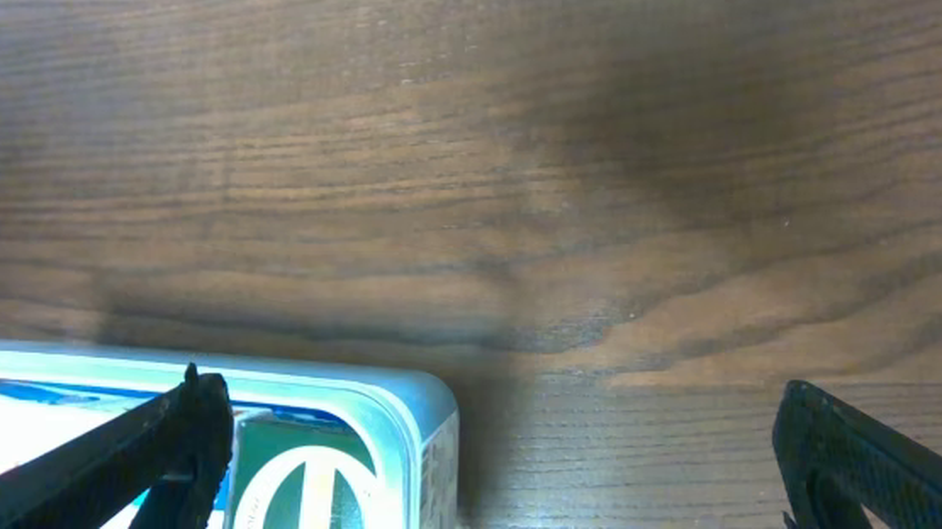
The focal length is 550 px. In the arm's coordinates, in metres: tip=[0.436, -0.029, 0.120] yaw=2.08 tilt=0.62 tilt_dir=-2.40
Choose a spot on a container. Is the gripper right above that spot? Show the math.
Container: pixel (384, 433)
Where the gripper would land: (557, 363)
Error right in the image ~ -0.047 m
Error up in the image ~ -0.017 m
Image right, in the arm's axes = (cos(yaw), sin(yaw)) = (cos(2.08), sin(2.08)) = (-0.487, 0.873)
Image up, in the arm's axes = (-sin(yaw), cos(yaw)) = (-0.873, -0.487)
Move = error right * image right + error up * image up = -0.047 * (-0.487, 0.873) + (-0.017) * (-0.873, -0.487) = (0.038, -0.033) m
New position = tip + move = (0.436, -0.029) + (0.038, -0.033) = (0.474, -0.062) m
Distance to move = sqrt(0.038**2 + (-0.033)**2) = 0.050 m
Lined up (within 0.02 m)? 0.050 >= 0.02, so no
